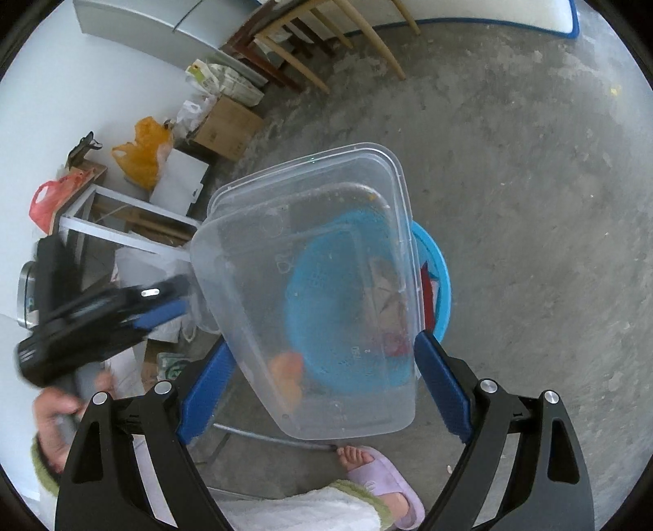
1. Which sits further from the lens, pixel 307,430 or the basket located at 443,280?
Options: the basket located at 443,280 | pixel 307,430
the basket located at 443,280
2. Which sits further from the lens, pixel 379,117 or the purple slipper located at 378,470?
Options: pixel 379,117 | the purple slipper located at 378,470
pixel 379,117
3. Which sits further from the lens, pixel 383,337 or pixel 503,96?
Options: pixel 503,96 | pixel 383,337
pixel 503,96
4. Which sits further from the lens, pixel 338,134 or the cardboard box located at 227,127?
Options: pixel 338,134 | the cardboard box located at 227,127
the cardboard box located at 227,127
5. Which sits further from the lens, pixel 379,87 or pixel 300,362?
Options: pixel 300,362 | pixel 379,87
pixel 379,87
6. The cardboard box located at 227,127 to the purple slipper located at 378,470, how far?
Options: 2.789 m | 9.957 m | 1.476 m | 5.270 m
1.476 m
